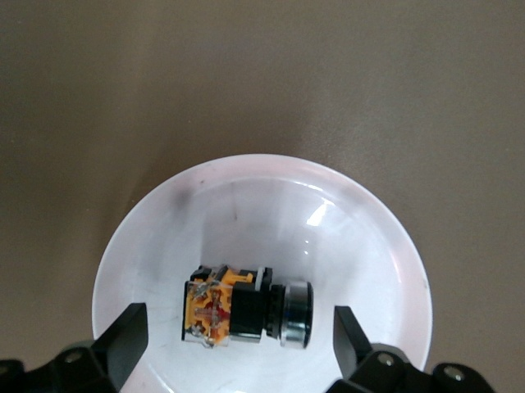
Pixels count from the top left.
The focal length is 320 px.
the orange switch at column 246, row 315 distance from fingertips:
0.2 centimeters
